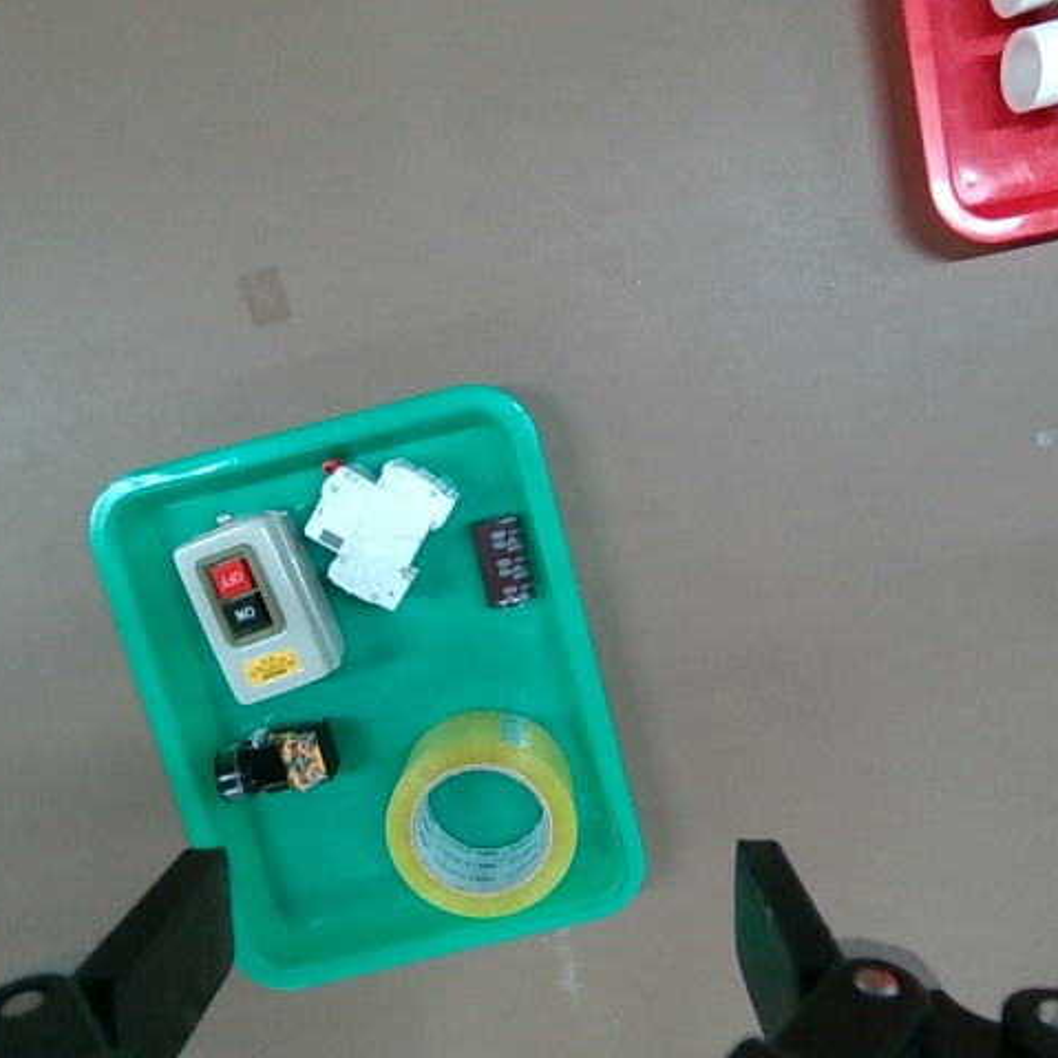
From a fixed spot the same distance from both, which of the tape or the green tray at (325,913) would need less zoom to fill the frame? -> the green tray
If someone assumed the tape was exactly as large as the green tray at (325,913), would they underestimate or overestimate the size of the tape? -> overestimate
